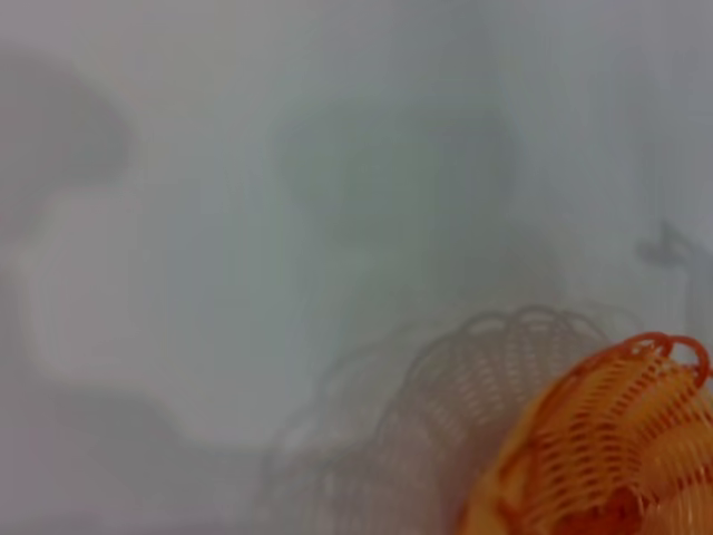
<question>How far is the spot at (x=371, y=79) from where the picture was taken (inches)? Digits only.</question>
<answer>9.9</answer>
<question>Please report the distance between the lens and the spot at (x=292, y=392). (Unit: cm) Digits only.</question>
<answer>21.4</answer>
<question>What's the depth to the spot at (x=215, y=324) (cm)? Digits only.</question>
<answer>20.3</answer>
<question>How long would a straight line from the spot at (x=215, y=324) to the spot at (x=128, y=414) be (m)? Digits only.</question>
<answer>0.035</answer>
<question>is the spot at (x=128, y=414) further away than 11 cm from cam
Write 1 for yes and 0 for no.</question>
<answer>1</answer>
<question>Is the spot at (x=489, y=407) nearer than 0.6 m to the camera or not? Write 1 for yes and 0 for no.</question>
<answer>1</answer>
